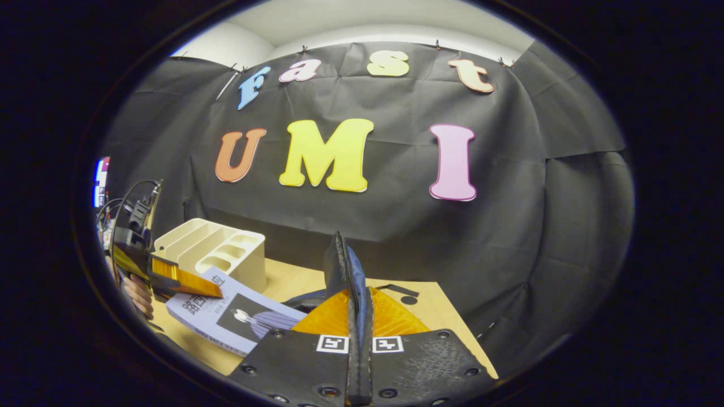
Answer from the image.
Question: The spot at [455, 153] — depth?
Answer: 508 millimetres

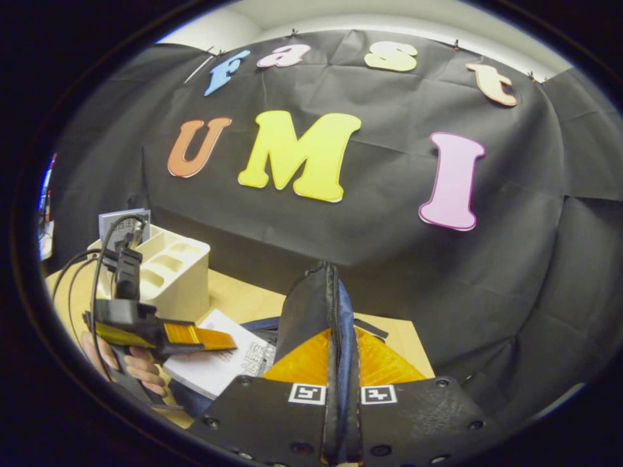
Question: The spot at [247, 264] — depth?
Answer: 692 millimetres

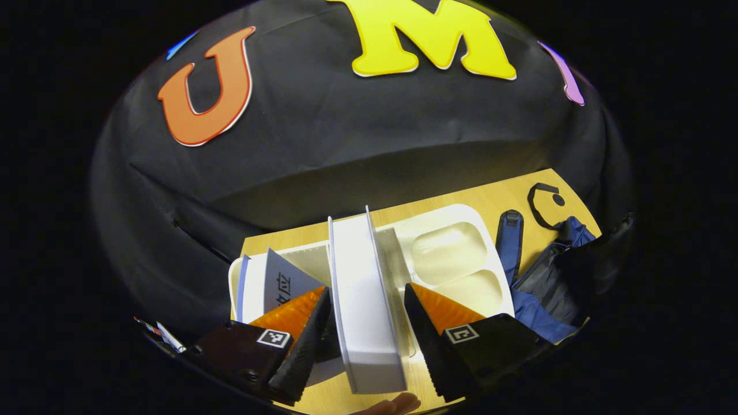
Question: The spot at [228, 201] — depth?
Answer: 371 millimetres

